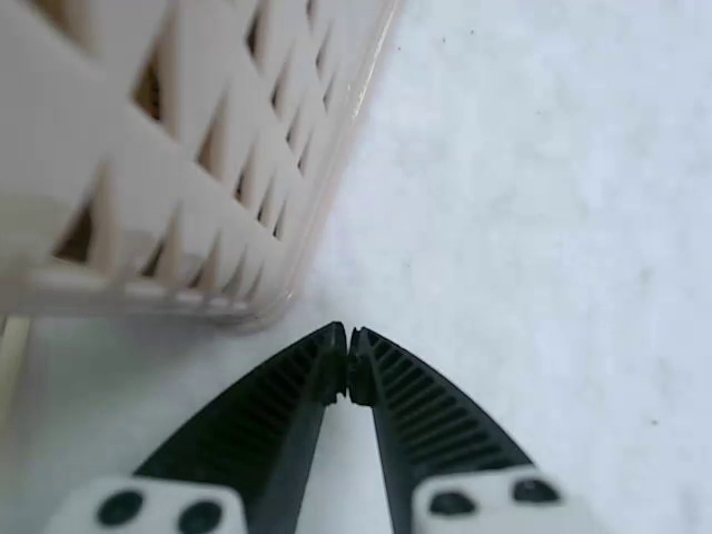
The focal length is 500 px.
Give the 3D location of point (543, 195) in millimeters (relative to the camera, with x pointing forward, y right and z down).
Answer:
(143, 49, -21)

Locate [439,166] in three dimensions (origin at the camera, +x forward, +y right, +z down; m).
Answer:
(0.143, 0.020, -0.029)

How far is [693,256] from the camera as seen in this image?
0.142 m

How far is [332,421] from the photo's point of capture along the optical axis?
0.134 metres

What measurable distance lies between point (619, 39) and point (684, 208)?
53mm

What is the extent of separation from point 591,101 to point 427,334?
0.083 metres

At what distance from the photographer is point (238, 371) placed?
0.444 feet

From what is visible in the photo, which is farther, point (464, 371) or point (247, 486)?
point (464, 371)

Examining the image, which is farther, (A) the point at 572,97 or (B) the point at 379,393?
(A) the point at 572,97

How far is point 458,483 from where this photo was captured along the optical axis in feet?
0.248

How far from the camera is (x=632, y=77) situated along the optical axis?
14.7 centimetres

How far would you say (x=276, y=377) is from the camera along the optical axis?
0.104 meters

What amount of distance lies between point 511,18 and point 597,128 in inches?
1.63

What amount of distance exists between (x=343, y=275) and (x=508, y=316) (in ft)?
0.155

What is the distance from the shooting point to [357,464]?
0.134 m

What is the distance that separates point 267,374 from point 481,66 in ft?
0.346

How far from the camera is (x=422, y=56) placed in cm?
14.6

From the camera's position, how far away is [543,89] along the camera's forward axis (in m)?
0.146

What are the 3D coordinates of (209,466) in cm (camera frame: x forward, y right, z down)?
(8.0, -2.5, 3.2)

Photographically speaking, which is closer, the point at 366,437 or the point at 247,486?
the point at 247,486

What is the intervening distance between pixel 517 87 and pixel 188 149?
0.116 m
